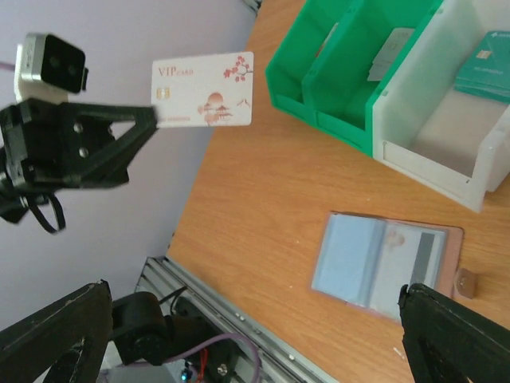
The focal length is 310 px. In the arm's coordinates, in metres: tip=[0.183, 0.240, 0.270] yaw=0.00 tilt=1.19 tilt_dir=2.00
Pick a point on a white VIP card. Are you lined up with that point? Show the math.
White VIP card: pixel (199, 91)
Going straight down, the gripper lands at: (494, 351)
Error right in the picture ≈ -0.075 m
Error up in the picture ≈ 0.167 m
Picture right, in the arm's axes = (cos(yaw), sin(yaw)) = (cos(0.00), sin(0.00)) = (1.000, 0.000)
Picture up, in the arm's axes = (-sin(yaw), cos(yaw)) = (0.000, 1.000)
Move = error right * picture right + error up * picture up = -0.075 * (1.000, 0.000) + 0.167 * (0.000, 1.000) = (-0.075, 0.167) m
Goal = tip + move = (0.183, 0.240) + (-0.075, 0.167) = (0.108, 0.407) m
Length of the move = sqrt((-0.075)^2 + 0.167^2) = 0.183 m
Lined up (within 0.02 m)? 0.183 >= 0.02, so no
